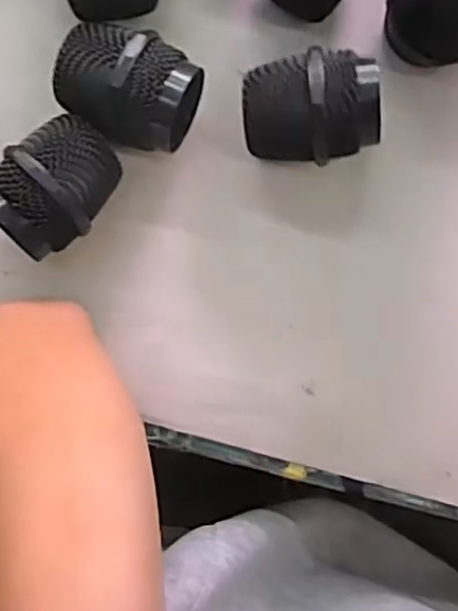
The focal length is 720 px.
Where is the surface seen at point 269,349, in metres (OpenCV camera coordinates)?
(0.020, 0.023, 0.363)

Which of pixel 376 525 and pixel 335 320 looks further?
pixel 376 525

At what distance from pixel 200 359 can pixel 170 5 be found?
0.554 feet

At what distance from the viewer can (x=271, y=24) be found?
1.151 feet

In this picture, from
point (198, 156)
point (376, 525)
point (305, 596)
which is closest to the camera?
point (198, 156)

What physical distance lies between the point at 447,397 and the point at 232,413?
111 mm

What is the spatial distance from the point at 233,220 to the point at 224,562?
16.8cm

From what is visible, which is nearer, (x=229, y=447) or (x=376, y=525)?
(x=229, y=447)

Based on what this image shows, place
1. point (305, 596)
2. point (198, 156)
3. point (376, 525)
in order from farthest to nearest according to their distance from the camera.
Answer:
point (376, 525), point (305, 596), point (198, 156)

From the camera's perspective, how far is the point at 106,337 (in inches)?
14.09

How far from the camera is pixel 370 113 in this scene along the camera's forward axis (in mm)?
325

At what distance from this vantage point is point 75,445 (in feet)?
0.681

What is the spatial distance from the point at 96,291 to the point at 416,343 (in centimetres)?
16.2

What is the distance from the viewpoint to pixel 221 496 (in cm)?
51.2

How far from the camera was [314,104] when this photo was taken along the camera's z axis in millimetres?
310

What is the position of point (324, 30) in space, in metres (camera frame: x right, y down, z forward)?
(0.045, -0.130, 0.354)

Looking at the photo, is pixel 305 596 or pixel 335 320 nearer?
pixel 335 320

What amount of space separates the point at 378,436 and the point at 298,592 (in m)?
0.121

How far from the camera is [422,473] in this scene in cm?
37.5

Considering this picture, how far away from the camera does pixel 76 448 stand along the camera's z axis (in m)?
0.206

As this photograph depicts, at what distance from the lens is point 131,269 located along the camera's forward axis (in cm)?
35.5

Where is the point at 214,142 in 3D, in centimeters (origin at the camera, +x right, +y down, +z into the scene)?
(-0.7, -7.7, 34.6)

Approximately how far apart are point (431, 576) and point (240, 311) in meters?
0.250
